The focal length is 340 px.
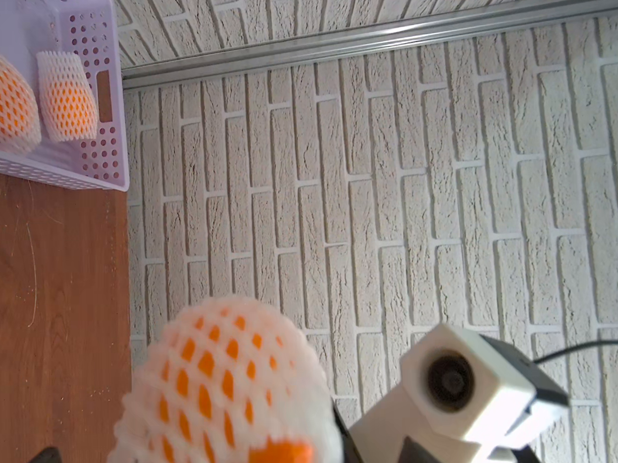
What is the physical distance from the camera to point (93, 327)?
1.457ft

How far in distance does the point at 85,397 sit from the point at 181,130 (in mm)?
486

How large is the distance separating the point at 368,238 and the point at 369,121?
7.93 inches

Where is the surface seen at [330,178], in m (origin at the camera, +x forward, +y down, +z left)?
(0.666, -0.089, -0.031)

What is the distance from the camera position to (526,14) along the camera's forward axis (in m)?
0.69

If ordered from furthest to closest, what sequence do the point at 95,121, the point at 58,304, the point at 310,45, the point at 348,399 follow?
the point at 310,45 → the point at 348,399 → the point at 95,121 → the point at 58,304

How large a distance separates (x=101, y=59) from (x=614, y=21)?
2.662ft

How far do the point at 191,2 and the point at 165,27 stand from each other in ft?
0.24

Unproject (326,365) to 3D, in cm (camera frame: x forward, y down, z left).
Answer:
(63.1, 23.4, -2.7)

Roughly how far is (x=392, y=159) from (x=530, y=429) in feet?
1.79

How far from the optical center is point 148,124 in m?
0.66

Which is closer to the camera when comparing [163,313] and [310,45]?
[163,313]

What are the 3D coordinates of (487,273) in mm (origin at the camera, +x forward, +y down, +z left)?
(659, 71, -291)

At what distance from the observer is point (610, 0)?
699mm

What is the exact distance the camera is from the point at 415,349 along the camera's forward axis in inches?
6.48

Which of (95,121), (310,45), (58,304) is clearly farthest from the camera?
(310,45)

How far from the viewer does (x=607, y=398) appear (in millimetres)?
643

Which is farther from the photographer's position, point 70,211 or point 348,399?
point 348,399

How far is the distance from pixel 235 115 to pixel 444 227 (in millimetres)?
429

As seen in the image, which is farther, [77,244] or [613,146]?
[613,146]

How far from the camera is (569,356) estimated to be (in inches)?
25.56

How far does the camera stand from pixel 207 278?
638mm

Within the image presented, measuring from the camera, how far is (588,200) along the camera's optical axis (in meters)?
0.67
